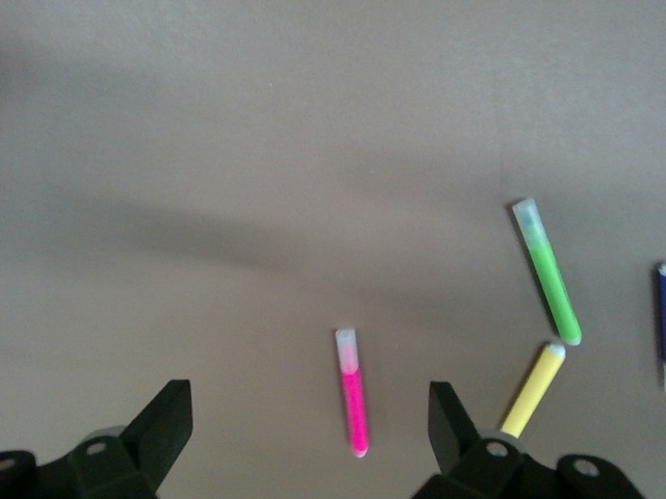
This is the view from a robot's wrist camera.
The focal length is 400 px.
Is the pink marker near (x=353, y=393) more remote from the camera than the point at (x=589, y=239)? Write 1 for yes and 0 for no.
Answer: 1
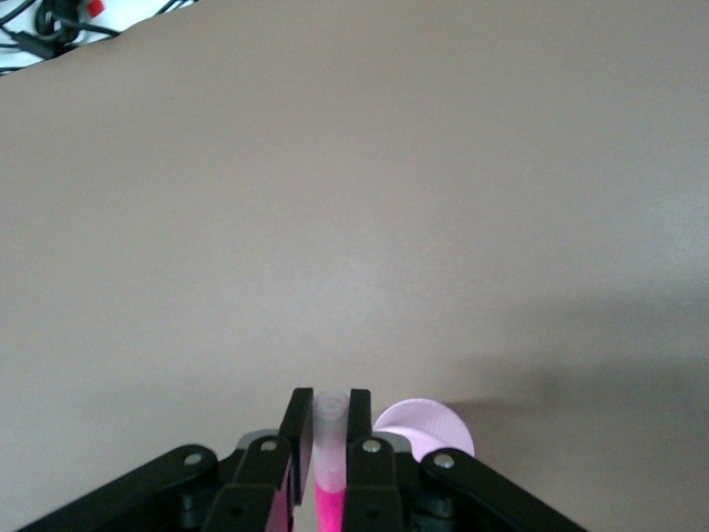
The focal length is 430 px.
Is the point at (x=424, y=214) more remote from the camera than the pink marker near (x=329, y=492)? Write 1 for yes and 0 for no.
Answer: 1
